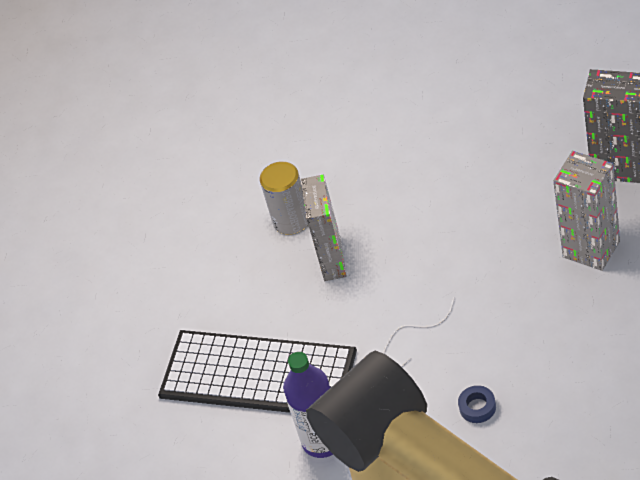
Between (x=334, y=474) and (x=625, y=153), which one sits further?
(x=625, y=153)

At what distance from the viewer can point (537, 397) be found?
9.896 ft

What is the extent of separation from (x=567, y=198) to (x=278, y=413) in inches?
22.31

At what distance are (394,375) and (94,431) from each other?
2.760ft

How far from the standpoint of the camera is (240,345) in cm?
315.7

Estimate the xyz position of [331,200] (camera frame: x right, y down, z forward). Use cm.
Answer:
(2.0, -6.8, 333.8)

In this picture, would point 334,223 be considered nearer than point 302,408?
No

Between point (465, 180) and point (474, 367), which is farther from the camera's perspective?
point (465, 180)

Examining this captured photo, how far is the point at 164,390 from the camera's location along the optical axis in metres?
3.131

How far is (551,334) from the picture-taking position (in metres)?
3.086

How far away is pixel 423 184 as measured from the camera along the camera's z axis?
3.325m

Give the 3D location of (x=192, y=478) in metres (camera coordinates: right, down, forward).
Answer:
(-0.199, 0.371, 3.033)

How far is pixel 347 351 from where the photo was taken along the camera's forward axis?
3.113 m

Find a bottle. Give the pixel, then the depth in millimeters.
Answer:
(301, 396), 2895 millimeters

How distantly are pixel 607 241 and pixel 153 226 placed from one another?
2.592ft

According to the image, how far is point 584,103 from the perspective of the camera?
3.123 metres

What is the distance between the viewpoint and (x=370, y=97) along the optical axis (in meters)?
3.473

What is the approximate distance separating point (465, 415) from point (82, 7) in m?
1.242
